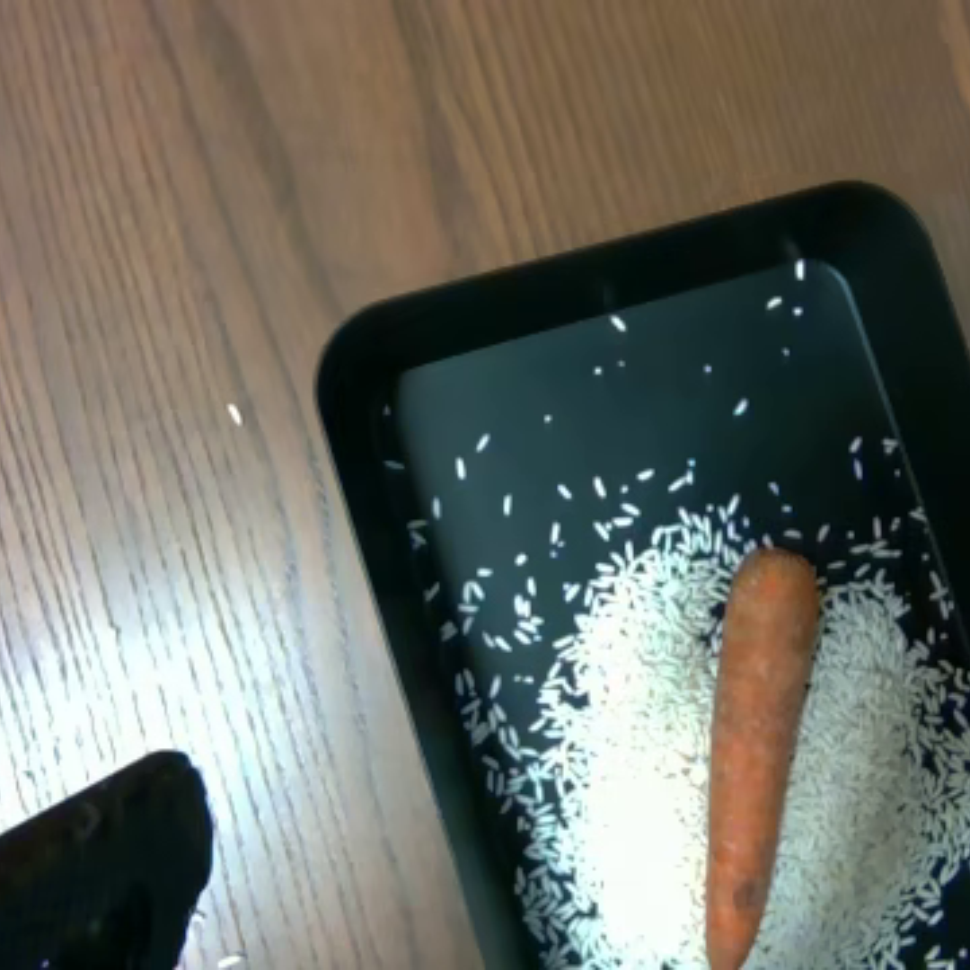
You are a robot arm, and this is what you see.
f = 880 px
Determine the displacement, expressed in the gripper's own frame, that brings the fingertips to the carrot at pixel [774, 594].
right 4.9 cm / down 7.0 cm / forward 14.8 cm
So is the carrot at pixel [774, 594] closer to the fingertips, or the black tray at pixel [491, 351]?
the carrot
